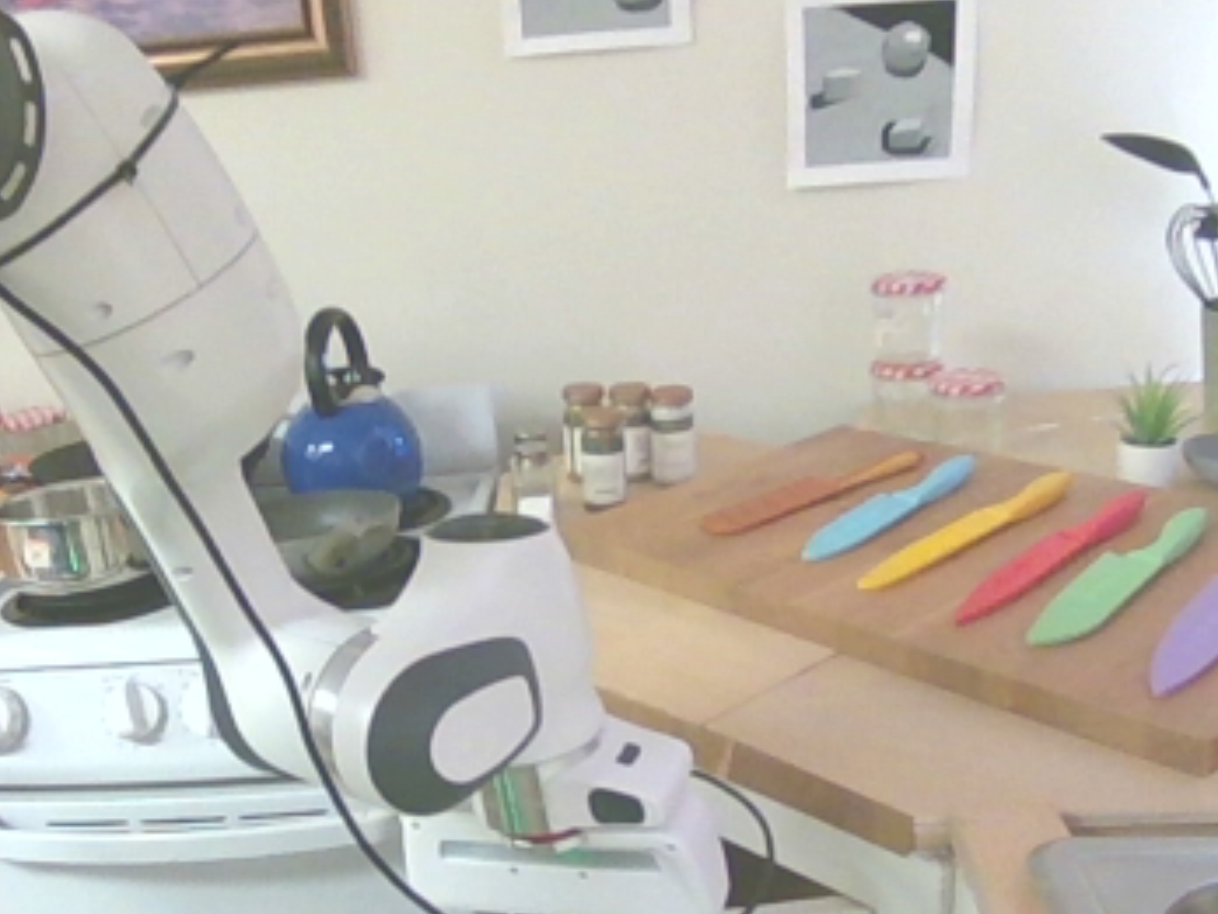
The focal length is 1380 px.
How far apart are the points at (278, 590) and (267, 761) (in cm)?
9.4
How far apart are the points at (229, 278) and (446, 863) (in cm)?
42.4
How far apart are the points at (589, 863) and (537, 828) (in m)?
0.04
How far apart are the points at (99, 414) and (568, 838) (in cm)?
37.6
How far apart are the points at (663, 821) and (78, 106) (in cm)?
46.8
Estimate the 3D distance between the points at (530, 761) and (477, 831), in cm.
9.2
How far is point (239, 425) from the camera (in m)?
0.58
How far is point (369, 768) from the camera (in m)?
0.68
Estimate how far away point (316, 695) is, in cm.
70.1
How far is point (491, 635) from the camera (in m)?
0.70
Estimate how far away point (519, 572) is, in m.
0.72
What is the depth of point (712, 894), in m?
0.79
